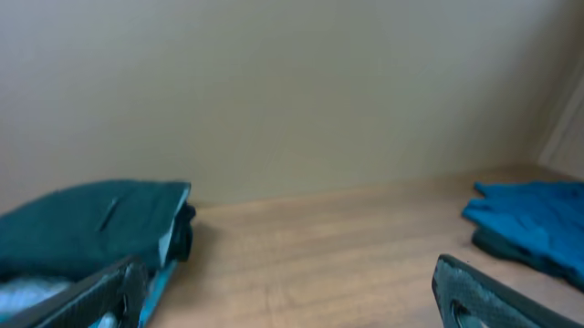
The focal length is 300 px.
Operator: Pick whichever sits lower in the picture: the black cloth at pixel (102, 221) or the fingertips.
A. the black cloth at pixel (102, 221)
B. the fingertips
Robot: B
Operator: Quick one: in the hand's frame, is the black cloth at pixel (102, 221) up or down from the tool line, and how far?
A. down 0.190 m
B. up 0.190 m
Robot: A
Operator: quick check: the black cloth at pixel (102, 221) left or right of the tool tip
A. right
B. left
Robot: B
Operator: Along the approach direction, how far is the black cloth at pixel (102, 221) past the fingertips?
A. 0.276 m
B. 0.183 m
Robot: A
